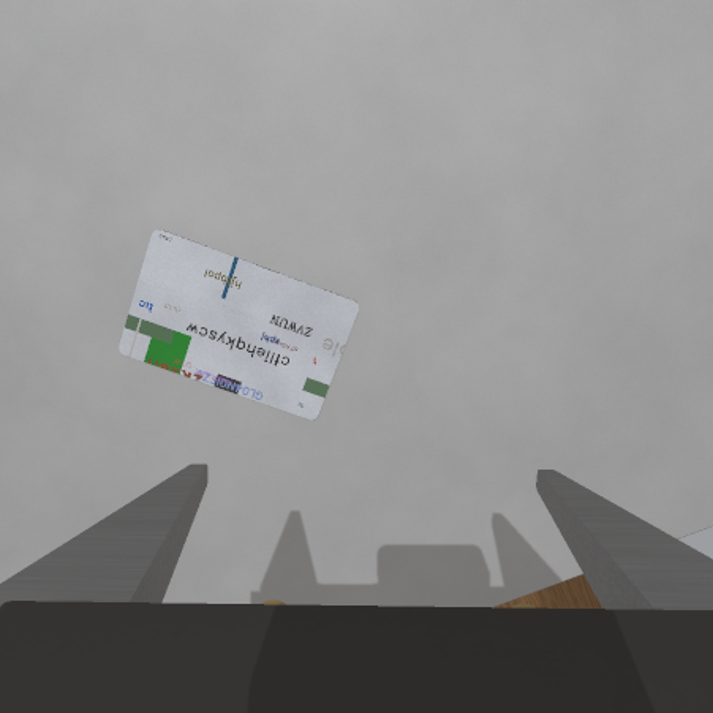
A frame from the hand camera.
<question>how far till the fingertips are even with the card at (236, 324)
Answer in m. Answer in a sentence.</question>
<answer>In the gripper's forward direction, the gap from the tips to the card at (236, 324) measures 0.111 m.</answer>
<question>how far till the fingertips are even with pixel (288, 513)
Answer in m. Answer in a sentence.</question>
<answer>In the gripper's forward direction, the gap from the tips to pixel (288, 513) measures 0.114 m.</answer>
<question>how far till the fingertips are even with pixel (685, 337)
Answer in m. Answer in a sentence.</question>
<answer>In the gripper's forward direction, the gap from the tips to pixel (685, 337) measures 0.109 m.</answer>
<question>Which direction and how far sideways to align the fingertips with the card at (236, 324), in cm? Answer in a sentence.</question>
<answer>The TCP must translate sideways to align with the card at (236, 324), by 4.9 cm left.</answer>
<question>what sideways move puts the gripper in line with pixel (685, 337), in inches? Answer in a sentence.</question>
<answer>The off-center distance of pixel (685, 337) from the gripper centerline is 5.2 in right.</answer>
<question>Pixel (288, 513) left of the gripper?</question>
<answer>yep</answer>
